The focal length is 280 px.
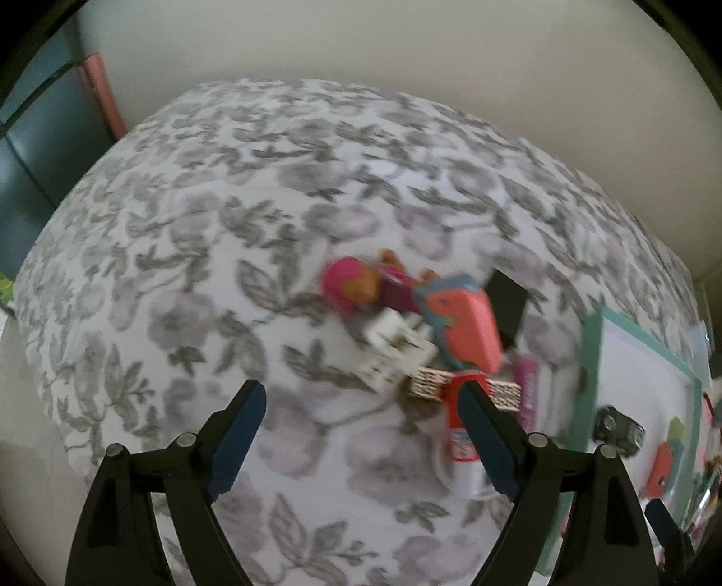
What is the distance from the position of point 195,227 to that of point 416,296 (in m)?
0.227

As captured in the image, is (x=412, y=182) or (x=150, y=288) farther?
(x=412, y=182)

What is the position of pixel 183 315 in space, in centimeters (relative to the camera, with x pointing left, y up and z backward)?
(14.8, -0.4, -19.9)

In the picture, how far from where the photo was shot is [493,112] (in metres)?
0.337

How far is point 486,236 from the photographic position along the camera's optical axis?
0.236 meters

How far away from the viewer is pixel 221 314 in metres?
0.200

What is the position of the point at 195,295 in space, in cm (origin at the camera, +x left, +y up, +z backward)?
(14.0, 1.3, -20.7)

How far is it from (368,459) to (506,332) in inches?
4.89

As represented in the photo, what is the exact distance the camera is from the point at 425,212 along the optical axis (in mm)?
246

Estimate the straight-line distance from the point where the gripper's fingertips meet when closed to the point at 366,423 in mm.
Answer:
58

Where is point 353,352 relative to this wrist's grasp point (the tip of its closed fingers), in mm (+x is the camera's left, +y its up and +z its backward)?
(4, 5, -61)

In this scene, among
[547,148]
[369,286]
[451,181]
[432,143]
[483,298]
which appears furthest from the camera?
[547,148]

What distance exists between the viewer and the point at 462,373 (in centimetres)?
16.3

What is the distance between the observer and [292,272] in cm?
21.7

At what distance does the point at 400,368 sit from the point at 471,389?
52 millimetres

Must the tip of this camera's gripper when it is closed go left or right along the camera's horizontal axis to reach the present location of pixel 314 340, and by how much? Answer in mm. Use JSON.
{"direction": "left", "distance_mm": 32}

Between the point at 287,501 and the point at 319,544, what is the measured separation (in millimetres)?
39

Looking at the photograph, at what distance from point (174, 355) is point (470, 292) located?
0.219 metres

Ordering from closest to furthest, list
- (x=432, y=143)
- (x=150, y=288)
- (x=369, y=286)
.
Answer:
(x=369, y=286) < (x=150, y=288) < (x=432, y=143)

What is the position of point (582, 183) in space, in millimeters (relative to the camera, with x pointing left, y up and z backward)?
(-347, 197, -294)

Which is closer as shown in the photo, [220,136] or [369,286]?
[369,286]

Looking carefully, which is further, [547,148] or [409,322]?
[547,148]

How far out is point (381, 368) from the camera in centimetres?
15.5

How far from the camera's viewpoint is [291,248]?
0.227 m

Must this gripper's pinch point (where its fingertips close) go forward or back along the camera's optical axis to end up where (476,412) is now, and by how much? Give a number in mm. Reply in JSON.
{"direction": "back", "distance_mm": 39}

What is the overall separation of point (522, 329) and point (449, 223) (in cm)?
11.6

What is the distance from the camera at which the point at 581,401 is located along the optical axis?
0.539 feet
